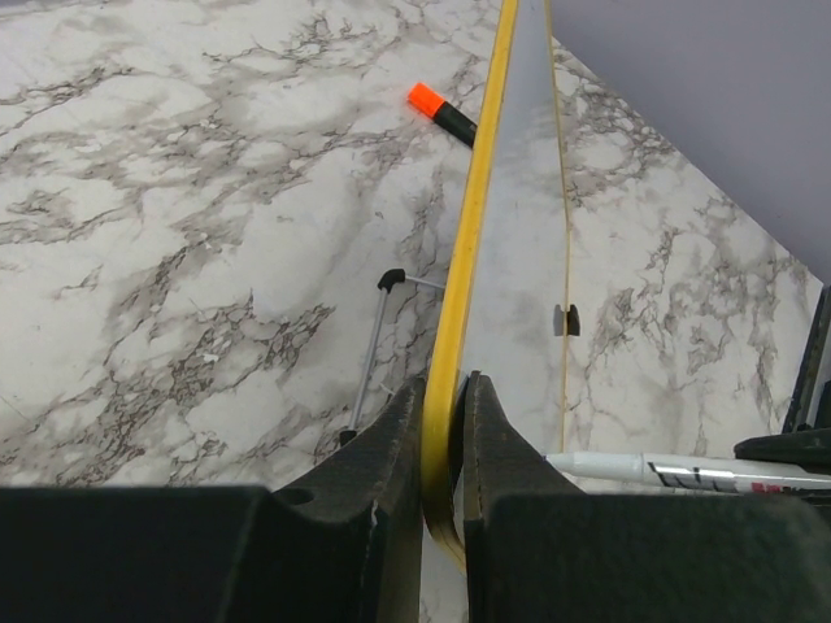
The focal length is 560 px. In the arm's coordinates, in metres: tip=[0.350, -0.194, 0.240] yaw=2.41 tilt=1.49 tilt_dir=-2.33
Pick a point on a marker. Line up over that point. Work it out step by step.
Marker: at (688, 473)
Going straight down, the gripper lands at: (446, 389)
Offset right in the image ≈ 0.078 m
Offset up in the image ≈ -0.012 m
Image right, in the arm's axes = (cos(yaw), sin(yaw)) = (cos(2.41), sin(2.41)) = (-0.744, 0.668)
Image up, in the arm's axes = (-sin(yaw), cos(yaw)) = (-0.668, -0.744)
Move = offset right × image right + offset up × image up = 0.078 × (-0.744, 0.668) + (-0.012) × (-0.668, -0.744) = (-0.050, 0.061) m
Target = tip + move = (0.350, -0.194) + (-0.050, 0.061) = (0.300, -0.133) m
Distance to move = √((-0.050)² + 0.061²) = 0.079 m
Lined up already (within 0.02 m)? 0.079 ≥ 0.02, so no
